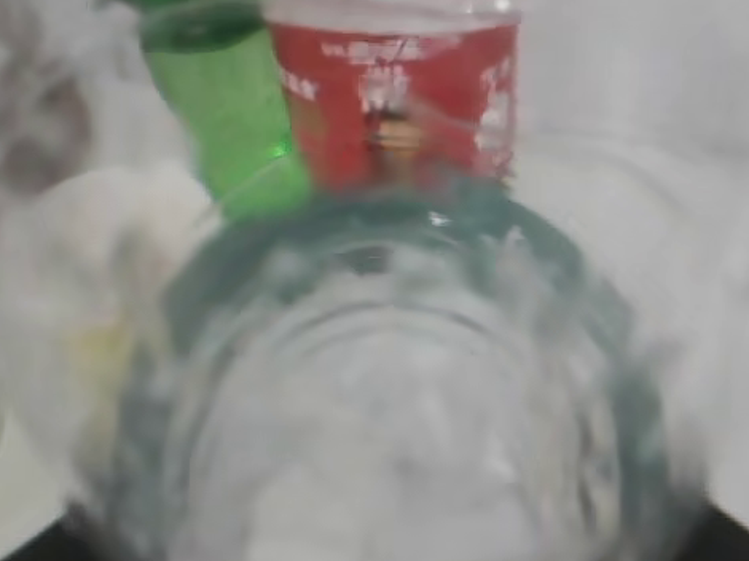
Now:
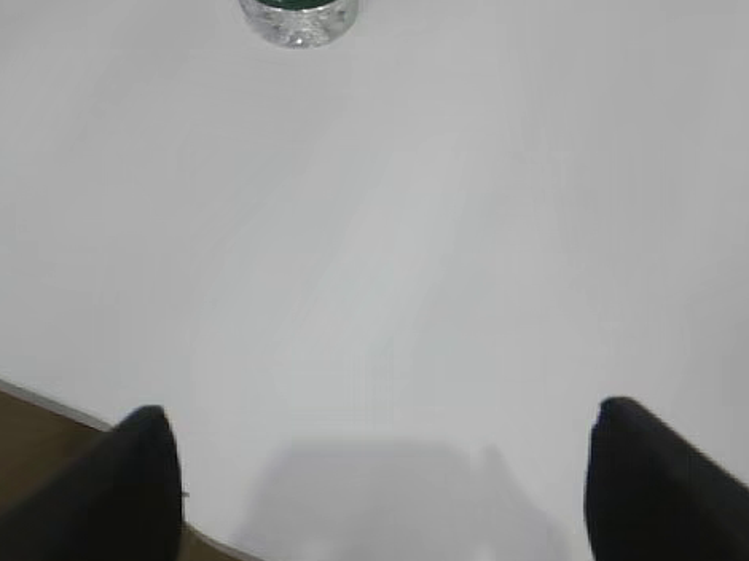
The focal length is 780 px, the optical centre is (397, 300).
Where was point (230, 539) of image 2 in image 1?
out of view
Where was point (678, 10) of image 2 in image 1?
out of view
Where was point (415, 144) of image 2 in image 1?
out of view
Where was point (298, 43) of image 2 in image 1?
out of view
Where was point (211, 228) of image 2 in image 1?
out of view
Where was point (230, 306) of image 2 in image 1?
out of view
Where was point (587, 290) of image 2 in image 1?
out of view
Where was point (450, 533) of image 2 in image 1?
out of view
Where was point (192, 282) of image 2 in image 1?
out of view
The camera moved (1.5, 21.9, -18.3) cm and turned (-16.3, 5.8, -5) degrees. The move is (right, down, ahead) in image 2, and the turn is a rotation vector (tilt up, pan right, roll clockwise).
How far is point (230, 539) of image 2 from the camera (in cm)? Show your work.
Match in image 1: out of view, so can't triangulate
Estimated depth ≈ 27.0 cm
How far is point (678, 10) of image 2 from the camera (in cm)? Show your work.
Match in image 1: out of view, so can't triangulate
Estimated depth ≈ 40.2 cm
